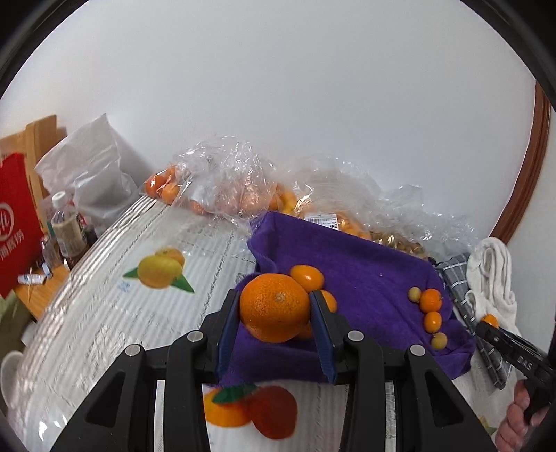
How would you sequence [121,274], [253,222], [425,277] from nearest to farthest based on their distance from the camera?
[121,274]
[253,222]
[425,277]

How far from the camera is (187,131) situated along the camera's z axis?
376 mm

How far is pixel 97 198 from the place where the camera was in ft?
1.015

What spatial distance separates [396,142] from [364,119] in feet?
0.273

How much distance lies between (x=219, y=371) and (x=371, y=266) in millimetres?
317

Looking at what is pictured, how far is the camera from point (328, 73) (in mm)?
293

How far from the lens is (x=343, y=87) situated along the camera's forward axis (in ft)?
1.002

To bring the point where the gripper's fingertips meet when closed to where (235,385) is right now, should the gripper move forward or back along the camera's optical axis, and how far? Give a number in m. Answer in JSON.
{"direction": "forward", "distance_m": 0.020}

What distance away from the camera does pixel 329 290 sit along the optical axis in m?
0.265

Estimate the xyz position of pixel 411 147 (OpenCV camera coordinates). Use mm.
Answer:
(286, -196, 349)

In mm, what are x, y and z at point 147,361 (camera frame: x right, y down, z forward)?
(-49, 46, 61)

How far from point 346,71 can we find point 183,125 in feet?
1.116

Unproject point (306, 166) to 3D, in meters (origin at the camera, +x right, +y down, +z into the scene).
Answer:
(0.056, -0.134, 0.365)

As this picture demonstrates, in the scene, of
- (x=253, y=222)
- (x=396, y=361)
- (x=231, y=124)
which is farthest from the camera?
(x=231, y=124)

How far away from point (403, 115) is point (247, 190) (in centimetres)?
34.5

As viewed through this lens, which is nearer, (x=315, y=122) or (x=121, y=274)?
(x=121, y=274)

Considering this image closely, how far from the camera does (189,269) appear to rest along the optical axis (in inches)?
9.30

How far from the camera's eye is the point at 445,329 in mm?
239

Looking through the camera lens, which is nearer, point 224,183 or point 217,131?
point 224,183

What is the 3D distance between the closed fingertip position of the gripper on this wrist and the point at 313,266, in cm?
17.3

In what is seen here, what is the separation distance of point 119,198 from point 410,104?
0.634 metres

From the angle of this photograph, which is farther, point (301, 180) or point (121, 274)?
point (301, 180)

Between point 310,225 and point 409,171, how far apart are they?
27.8 cm

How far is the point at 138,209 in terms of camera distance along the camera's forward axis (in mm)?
290

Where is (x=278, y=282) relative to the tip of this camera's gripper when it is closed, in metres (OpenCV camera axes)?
(0.002, -0.013, -0.019)

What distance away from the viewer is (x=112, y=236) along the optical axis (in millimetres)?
233

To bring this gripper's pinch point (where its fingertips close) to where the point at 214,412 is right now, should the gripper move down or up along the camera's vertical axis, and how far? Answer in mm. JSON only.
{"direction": "down", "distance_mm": 104}
